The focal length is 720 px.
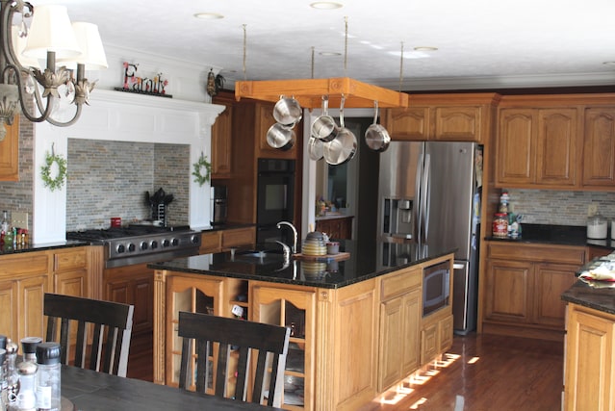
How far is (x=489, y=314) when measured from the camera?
7.02 metres

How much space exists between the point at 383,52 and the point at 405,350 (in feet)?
7.81

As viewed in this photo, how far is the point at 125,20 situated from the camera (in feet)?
15.8

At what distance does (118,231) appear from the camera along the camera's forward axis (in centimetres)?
631

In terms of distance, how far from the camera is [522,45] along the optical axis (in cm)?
542

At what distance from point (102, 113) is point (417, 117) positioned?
3.02 metres

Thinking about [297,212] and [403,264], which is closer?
[403,264]

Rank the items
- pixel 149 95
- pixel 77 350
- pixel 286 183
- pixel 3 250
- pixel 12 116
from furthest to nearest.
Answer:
pixel 286 183
pixel 149 95
pixel 3 250
pixel 77 350
pixel 12 116

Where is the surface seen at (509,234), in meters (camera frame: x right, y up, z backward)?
(2.00, -0.29, -7.16)

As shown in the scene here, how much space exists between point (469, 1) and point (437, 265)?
227 cm

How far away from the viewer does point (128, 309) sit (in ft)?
8.92

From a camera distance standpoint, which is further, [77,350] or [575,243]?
[575,243]

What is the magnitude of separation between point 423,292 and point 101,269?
2519 millimetres

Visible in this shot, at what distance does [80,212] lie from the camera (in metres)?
6.41

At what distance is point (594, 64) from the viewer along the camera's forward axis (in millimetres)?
6275

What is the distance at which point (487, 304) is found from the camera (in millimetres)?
7036

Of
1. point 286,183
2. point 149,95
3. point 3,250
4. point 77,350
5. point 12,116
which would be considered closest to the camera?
point 12,116

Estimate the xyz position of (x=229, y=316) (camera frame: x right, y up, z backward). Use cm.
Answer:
(-46, -66, -430)

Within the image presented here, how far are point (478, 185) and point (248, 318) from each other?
3383mm

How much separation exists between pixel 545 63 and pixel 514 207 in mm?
1745

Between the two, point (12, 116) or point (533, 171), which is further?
point (533, 171)

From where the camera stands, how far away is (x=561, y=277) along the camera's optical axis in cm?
667

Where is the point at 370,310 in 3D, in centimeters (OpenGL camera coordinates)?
(39, -65, -452)
